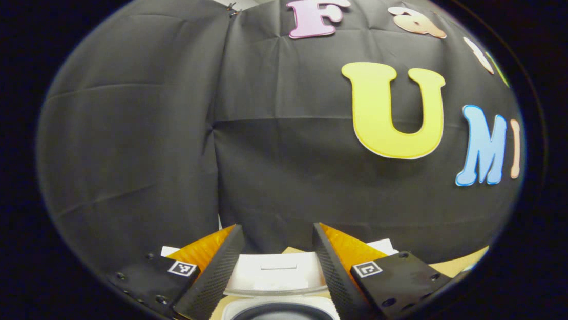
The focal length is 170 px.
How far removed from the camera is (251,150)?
620 millimetres

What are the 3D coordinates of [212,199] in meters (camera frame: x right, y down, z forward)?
(-0.333, 0.210, 0.692)

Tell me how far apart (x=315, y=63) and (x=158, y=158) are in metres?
0.676

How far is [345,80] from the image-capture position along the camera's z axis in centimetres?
43.7

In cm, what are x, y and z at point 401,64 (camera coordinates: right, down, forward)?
(38.5, -34.5, 33.6)

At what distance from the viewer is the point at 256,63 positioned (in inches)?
22.34

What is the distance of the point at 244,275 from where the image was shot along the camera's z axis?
0.098 m

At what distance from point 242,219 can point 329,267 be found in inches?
26.92

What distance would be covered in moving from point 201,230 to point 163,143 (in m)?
0.471

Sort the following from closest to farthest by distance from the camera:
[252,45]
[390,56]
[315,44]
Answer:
1. [390,56]
2. [315,44]
3. [252,45]

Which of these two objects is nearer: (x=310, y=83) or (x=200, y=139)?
(x=310, y=83)

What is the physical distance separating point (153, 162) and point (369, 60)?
2.735ft

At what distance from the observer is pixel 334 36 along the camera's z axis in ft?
1.363

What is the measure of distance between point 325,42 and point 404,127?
0.437 m

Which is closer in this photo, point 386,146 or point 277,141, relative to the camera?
point 386,146

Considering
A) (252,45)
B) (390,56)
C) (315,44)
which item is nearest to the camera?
(390,56)

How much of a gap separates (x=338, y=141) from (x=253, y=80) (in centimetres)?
43.1

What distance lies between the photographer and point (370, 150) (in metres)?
0.438

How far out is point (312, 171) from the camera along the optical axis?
53.1cm

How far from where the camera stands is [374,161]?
0.441 metres

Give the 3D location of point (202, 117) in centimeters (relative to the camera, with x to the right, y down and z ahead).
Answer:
(-34.7, -20.4, 61.0)

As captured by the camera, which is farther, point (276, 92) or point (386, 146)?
point (276, 92)

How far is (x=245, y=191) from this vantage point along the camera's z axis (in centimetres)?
65.2
